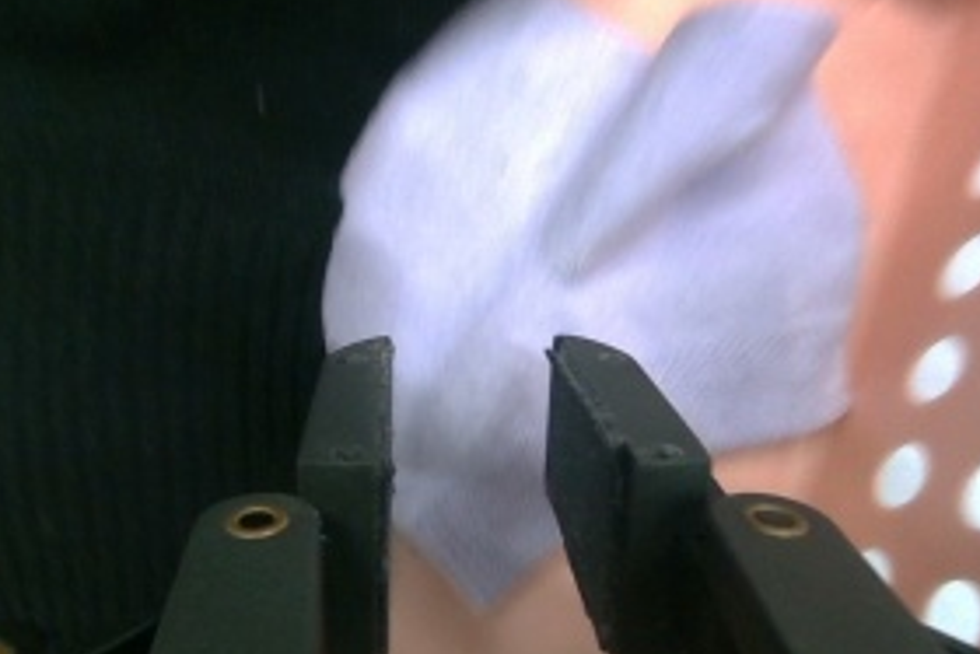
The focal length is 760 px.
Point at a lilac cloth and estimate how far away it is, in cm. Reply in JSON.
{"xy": [617, 222], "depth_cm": 12.0}
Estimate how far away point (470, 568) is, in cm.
12.3
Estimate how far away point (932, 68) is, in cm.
12.7
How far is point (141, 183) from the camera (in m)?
0.125
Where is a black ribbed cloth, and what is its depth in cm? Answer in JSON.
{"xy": [19, 295], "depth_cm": 12.5}
